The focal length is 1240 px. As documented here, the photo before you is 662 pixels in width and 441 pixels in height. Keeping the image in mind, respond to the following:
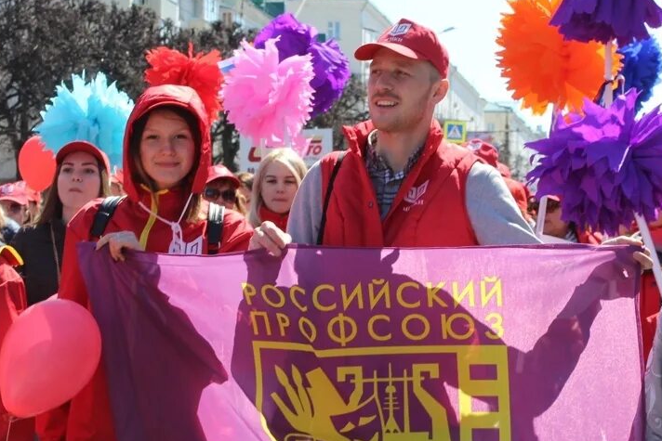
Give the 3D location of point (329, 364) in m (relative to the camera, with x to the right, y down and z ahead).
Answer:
(0.00, 0.44, 3.76)

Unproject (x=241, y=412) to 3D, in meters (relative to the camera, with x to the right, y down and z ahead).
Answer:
(-0.28, 0.60, 3.88)

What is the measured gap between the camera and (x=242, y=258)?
3.91 meters

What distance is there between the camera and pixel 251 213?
6.64 metres

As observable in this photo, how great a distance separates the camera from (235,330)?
154 inches

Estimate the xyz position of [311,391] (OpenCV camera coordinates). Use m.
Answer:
(-0.06, 0.52, 3.77)

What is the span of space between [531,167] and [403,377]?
2.83 ft

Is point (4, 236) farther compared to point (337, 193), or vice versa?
point (4, 236)

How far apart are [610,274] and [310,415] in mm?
1003

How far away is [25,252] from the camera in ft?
19.5

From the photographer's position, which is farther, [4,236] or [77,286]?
[4,236]

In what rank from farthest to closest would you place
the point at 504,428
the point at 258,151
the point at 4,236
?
the point at 258,151 → the point at 4,236 → the point at 504,428

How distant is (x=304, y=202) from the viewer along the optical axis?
4.06m

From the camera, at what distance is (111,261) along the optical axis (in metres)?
4.03

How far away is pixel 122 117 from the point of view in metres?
6.21

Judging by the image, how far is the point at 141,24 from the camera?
3534cm

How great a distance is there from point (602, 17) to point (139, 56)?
32.2 m

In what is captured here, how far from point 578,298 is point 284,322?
2.94 ft

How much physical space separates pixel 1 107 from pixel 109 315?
91.3ft

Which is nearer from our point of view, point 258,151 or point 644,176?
point 644,176

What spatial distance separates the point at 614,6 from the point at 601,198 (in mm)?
840

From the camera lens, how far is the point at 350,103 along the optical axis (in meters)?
47.8

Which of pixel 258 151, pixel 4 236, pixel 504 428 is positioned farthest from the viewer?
pixel 258 151
